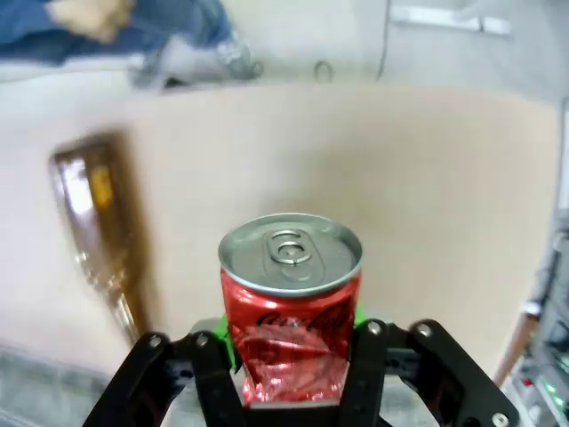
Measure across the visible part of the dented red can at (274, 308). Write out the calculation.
True size ~ 4.6 cm
Edge pixels: (225, 308), (356, 308)
Size in pixels = 356 - 225 = 131 px
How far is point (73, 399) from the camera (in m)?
0.257
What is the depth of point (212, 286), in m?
0.222
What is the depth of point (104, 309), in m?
0.236
